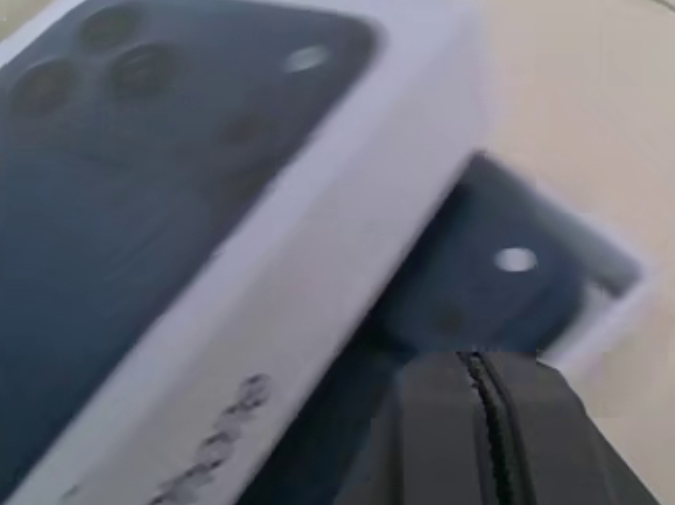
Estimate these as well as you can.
Let me know whether point 174,317 is farther from the camera than 5.8 cm. (Y/N)
Answer:
Y.
depth of point 278,195
I need it in cm.
Answer:
Approximately 11.7 cm.
What's the range from the camera to point 326,181? I need it in cm.
Answer:
Approximately 11.7 cm.
Camera-wise, point 32,125 or point 206,315, which is closer?
Answer:
Point 206,315.
Is distance camera to point 133,137 smaller than 7 cm? (Y/N)
Answer:
N.
Point 32,125 and point 174,317: distance? I need it in cm.
Answer:
Approximately 5.6 cm.
Point 326,181 is how far from point 278,195? I need it in cm.
Answer:
Approximately 0.7 cm.
Along the viewing direction, how far away is point 172,162? I need it in cm.
Answer:
Approximately 12.8 cm.
